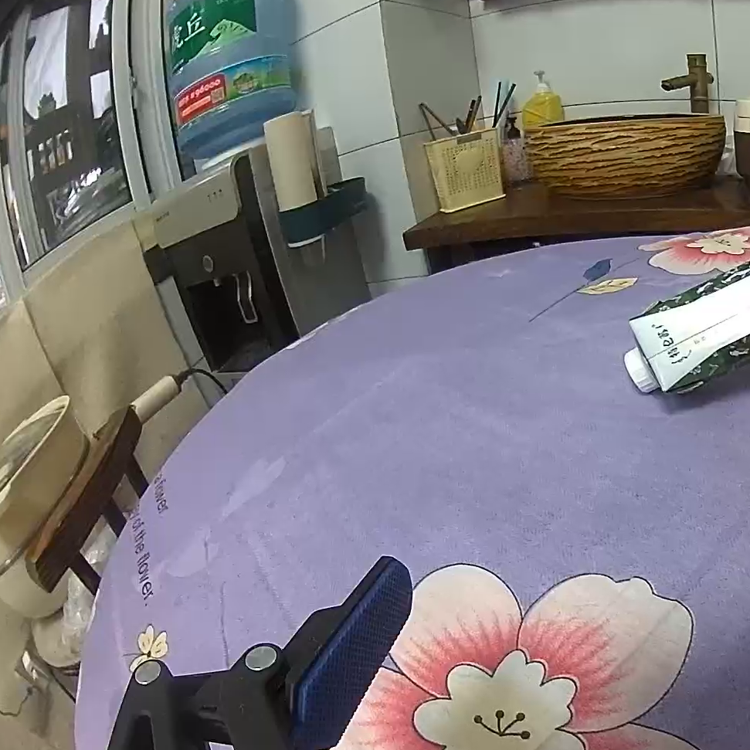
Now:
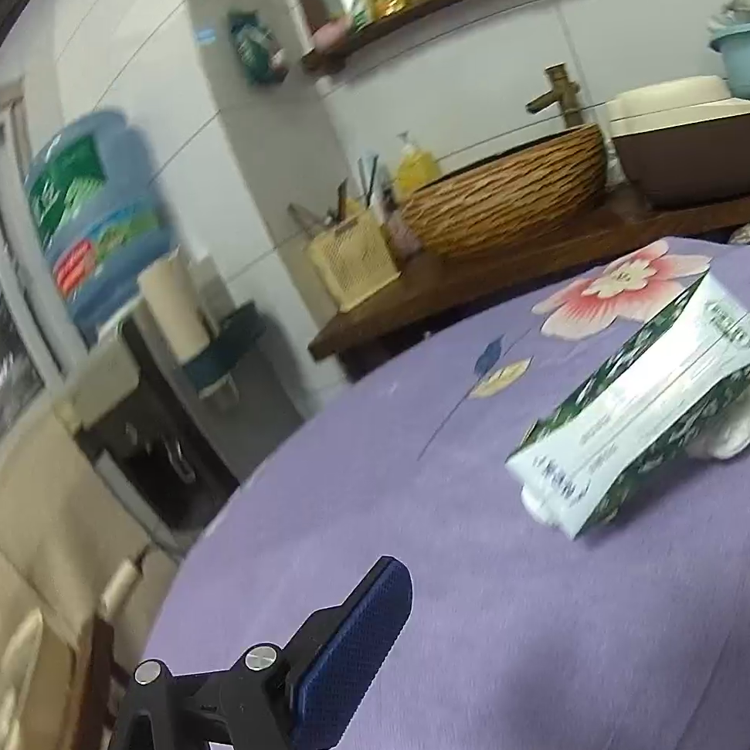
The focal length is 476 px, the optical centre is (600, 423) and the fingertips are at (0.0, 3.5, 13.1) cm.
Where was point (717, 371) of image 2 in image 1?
out of view
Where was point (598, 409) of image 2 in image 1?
[709, 302]
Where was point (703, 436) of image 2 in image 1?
out of view
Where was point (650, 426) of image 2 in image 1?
[745, 324]
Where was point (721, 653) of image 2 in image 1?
out of view
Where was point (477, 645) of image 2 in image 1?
[556, 458]
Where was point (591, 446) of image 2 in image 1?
[698, 326]
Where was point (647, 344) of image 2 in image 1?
out of view
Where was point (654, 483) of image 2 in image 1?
[728, 381]
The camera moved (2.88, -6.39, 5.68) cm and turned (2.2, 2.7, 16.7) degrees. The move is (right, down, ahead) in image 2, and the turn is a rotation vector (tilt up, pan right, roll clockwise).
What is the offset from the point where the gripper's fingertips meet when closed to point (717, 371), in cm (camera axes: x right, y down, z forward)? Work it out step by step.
Same point in image 1: out of view, so can't triangulate
Depth by eye ~ 18.8 cm
Right of the camera = (x - centre x) * depth / focal length = (717 - 600) * 18.8 / 476 = 4.6 cm
Down from the camera = (y - centre y) * depth / focal length = (371 - 423) * 18.8 / 476 = -2.1 cm
From the fingertips = (right, down, depth) - fingertips = (4.6, -2.1, 18.8) - (0.0, 3.5, 13.1) = (4.6, -5.6, 5.7) cm
Between the fingers? no
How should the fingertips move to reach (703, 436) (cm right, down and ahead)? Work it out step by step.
Same point in image 1: out of view, so can't triangulate
Depth by eye ~ 22.9 cm
Right of the camera = (x - centre x) * depth / focal length = (703 - 600) * 22.9 / 476 = 5.0 cm
Down from the camera = (y - centre y) * depth / focal length = (436 - 423) * 22.9 / 476 = 0.6 cm
From the fingertips = (right, down, depth) - fingertips = (5.0, 0.6, 22.9) - (0.0, 3.5, 13.1) = (5.0, -2.9, 9.8) cm
Between the fingers? no
